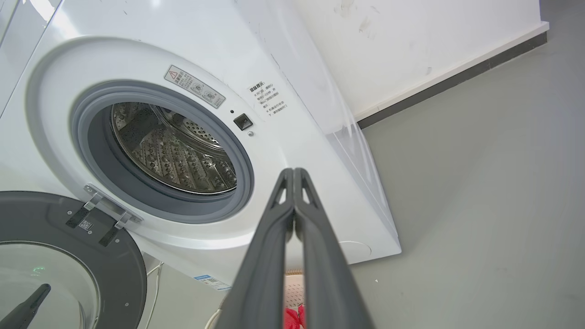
1. Which is nearer to us in this shot, the spot at [523, 220] or the spot at [386, 152]?
Options: the spot at [523, 220] | the spot at [386, 152]
the spot at [523, 220]
2. what depth is the spot at [168, 298] at
Options: 42 cm | 144 cm | 96 cm | 64 cm
96 cm
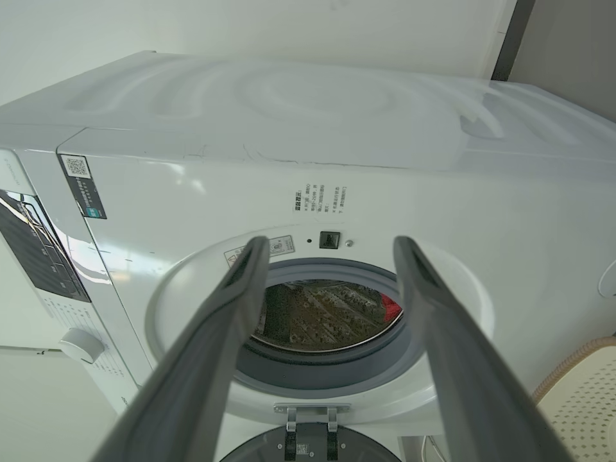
3. Which is nearer to us in this shot, the spot at [286, 312] or the spot at [416, 416]?
Options: the spot at [286, 312] | the spot at [416, 416]
the spot at [416, 416]
4. what depth is the spot at [251, 436] at
Options: 63 cm | 18 cm | 34 cm | 10 cm
63 cm
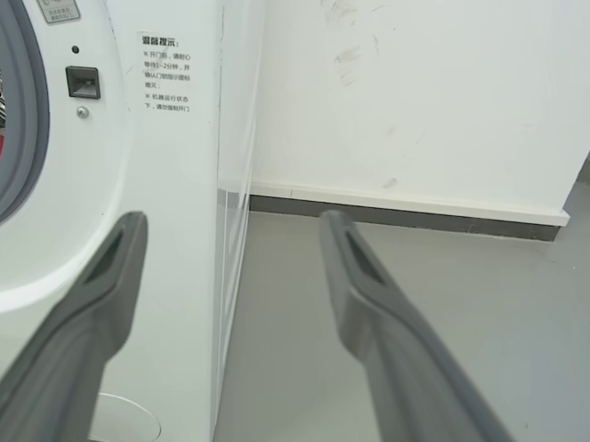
5. Which is nearer to us in this shot, the spot at [402, 39] or the spot at [148, 86]?
Options: the spot at [148, 86] | the spot at [402, 39]
the spot at [148, 86]
6. what depth is the spot at [56, 327] at
Options: 3 cm | 7 cm | 11 cm | 5 cm
7 cm
